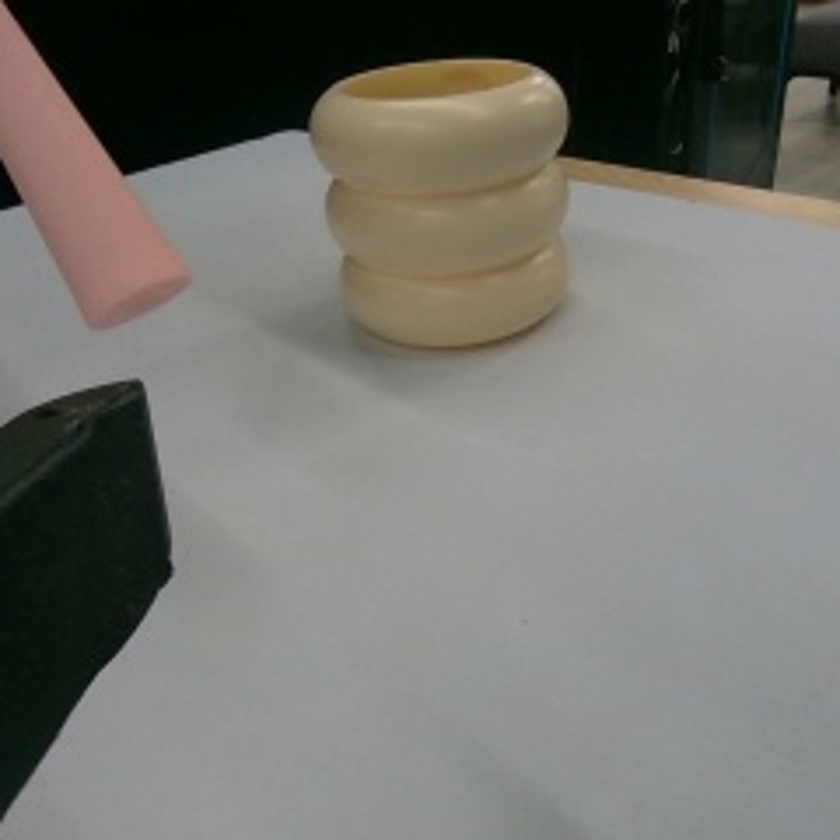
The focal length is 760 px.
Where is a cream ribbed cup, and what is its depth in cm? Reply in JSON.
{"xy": [439, 131], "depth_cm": 26.7}
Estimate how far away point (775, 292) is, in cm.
34.4
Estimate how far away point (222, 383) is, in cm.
31.1
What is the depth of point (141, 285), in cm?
19.3
